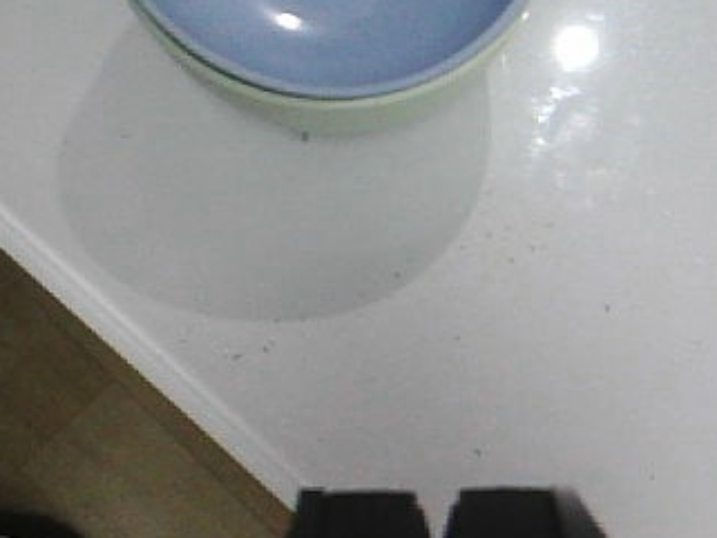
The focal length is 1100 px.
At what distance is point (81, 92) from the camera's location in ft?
1.240

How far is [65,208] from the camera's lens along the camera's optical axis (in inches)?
14.30

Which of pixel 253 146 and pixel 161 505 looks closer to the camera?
pixel 253 146

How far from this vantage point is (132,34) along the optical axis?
386 millimetres

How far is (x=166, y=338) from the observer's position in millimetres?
348

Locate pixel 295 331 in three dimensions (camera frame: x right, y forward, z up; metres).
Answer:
(-0.020, 0.348, -0.020)

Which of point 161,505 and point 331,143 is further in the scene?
point 161,505

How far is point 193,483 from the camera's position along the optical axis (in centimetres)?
108.0

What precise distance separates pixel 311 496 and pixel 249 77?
213 millimetres

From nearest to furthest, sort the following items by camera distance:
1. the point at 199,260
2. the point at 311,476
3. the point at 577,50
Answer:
1. the point at 311,476
2. the point at 199,260
3. the point at 577,50

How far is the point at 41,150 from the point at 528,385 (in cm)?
17.7

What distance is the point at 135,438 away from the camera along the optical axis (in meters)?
1.097

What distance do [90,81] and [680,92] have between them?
0.663 ft

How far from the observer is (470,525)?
0.107 metres

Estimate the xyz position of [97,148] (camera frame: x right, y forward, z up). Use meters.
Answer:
(-0.086, 0.371, 0.040)

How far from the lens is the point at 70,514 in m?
1.071

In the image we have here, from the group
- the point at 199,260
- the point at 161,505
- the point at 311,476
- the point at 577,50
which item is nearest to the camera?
the point at 311,476

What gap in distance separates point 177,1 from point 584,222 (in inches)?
5.82

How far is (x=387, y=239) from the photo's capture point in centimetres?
35.9

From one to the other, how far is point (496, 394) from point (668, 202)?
89mm

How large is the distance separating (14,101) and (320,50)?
104 millimetres

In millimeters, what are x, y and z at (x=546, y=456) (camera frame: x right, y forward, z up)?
(58, 334, -58)

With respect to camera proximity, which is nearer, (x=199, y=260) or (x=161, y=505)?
(x=199, y=260)
